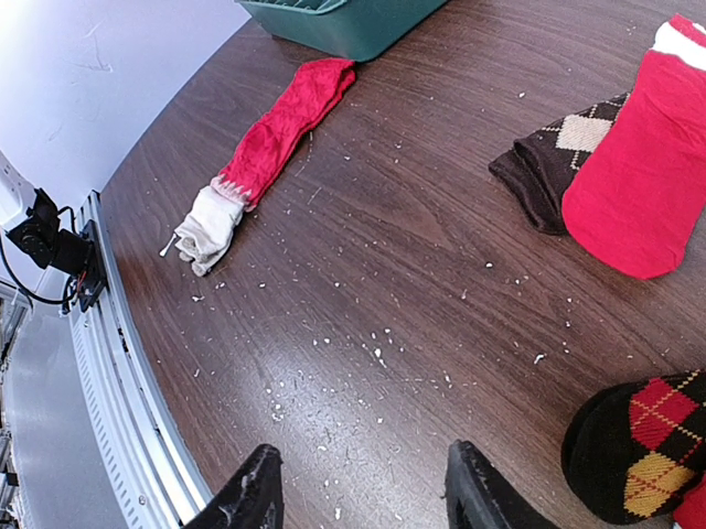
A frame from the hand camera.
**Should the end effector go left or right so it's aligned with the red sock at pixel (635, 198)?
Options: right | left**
right

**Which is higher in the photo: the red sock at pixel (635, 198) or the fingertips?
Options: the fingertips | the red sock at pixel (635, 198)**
the red sock at pixel (635, 198)

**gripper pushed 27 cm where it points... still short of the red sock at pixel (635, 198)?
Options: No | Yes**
No

